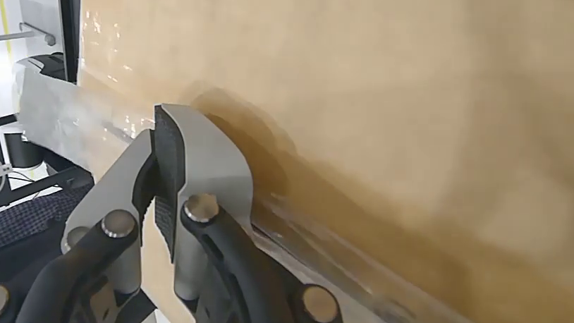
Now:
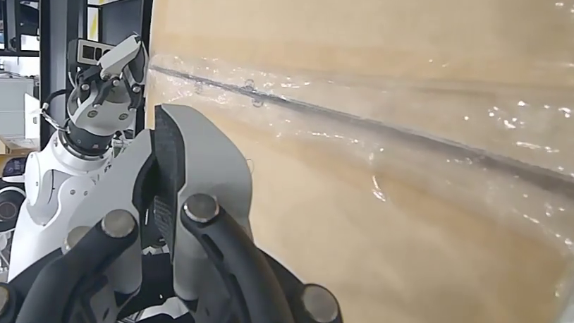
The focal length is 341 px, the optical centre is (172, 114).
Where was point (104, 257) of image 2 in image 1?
on the gripper
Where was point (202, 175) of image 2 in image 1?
moved
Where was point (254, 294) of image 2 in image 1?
on the gripper
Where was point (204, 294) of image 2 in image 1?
on the gripper
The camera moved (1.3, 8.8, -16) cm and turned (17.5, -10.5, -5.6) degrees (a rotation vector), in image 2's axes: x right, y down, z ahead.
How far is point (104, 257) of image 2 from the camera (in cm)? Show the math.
In image 1: it moves with the camera, so can't triangulate
Depth ≈ 7.8 cm
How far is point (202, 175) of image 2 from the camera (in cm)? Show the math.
In image 1: it moved, so can't triangulate
Depth ≈ 9.1 cm
